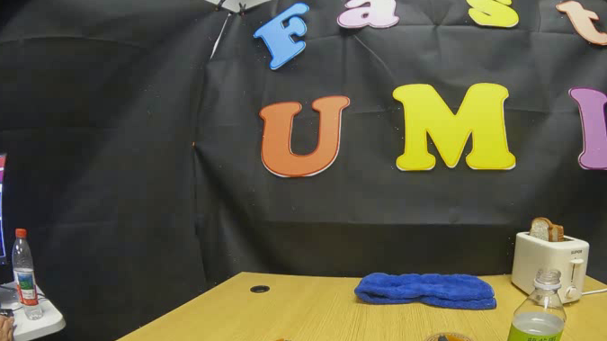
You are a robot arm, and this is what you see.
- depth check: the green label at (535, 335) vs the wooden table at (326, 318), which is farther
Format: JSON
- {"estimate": "wooden table"}
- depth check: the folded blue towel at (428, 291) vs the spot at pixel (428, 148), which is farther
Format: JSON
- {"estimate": "spot at pixel (428, 148)"}
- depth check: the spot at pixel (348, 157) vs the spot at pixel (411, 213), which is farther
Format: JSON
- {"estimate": "spot at pixel (348, 157)"}
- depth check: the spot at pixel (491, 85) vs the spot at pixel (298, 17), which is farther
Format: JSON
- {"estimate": "spot at pixel (298, 17)"}
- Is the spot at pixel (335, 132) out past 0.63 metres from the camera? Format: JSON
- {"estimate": true}
